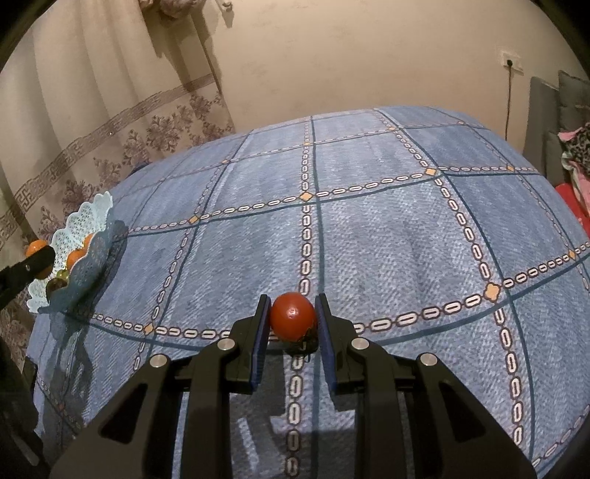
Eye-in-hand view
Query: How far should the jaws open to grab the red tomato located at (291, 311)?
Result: 0.023m
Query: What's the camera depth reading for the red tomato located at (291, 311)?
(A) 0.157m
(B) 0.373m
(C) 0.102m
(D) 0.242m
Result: C
